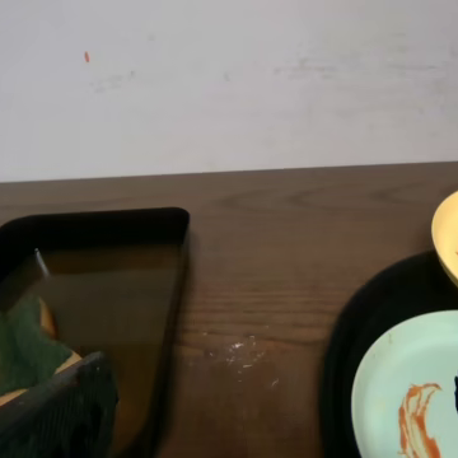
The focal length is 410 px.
**Question:** Is the rectangular tray located at <98, 261> leftward or rightward of the gripper? Tell me briefly.
**Answer:** left

**Question:** Suppose you drive the end effector forward by 0.1 m. Would you still come up short of the rectangular tray located at <98, 261>?
**Answer:** yep

